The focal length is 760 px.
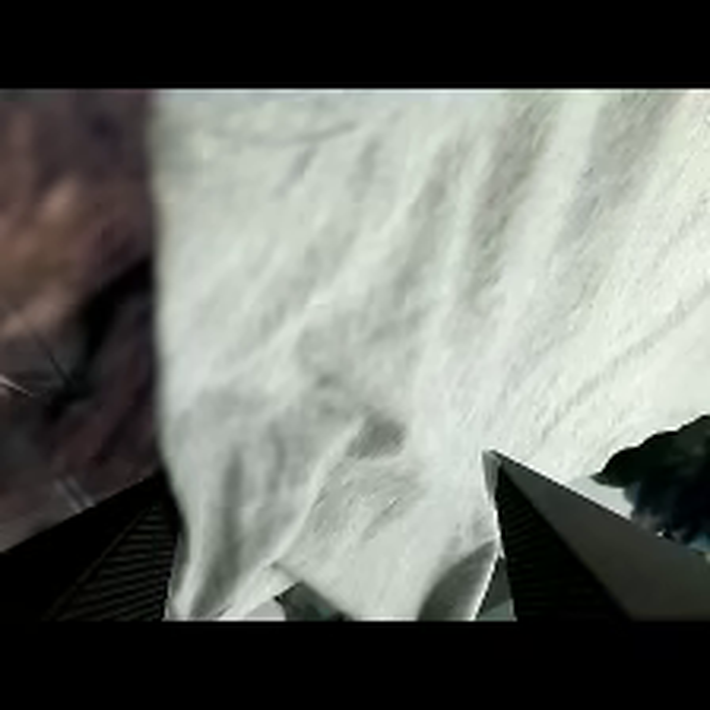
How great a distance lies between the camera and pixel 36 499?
163mm

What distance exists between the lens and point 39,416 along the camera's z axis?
0.494 ft
